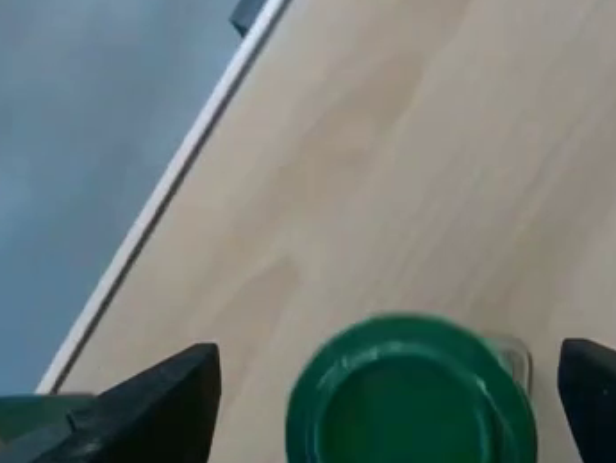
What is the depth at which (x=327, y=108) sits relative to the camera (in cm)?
23.7

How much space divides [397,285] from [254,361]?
0.062 metres

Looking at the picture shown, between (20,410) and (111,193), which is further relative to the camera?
(111,193)

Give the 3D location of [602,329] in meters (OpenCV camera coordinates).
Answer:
(0.097, 0.032, 0.185)

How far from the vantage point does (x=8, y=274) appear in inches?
54.30

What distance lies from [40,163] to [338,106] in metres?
1.372

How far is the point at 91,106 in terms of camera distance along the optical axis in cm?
142.2

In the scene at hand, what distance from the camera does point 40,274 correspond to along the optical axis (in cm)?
134.6

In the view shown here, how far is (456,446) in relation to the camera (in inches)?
3.64

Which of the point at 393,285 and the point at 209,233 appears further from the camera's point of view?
the point at 209,233

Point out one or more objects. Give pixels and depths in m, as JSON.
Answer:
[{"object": "green-lidded jar", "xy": [411, 438], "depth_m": 0.095}]

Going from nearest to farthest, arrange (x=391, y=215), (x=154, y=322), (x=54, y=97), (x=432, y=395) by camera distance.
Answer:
(x=432, y=395)
(x=391, y=215)
(x=154, y=322)
(x=54, y=97)

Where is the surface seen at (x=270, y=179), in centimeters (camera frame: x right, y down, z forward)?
(-1.5, -2.1, 23.9)

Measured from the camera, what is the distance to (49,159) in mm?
1426

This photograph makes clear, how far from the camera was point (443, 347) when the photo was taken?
0.097 m

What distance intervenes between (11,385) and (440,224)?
4.418 feet

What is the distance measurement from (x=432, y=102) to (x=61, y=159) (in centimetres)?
135.5

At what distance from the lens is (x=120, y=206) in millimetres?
1317
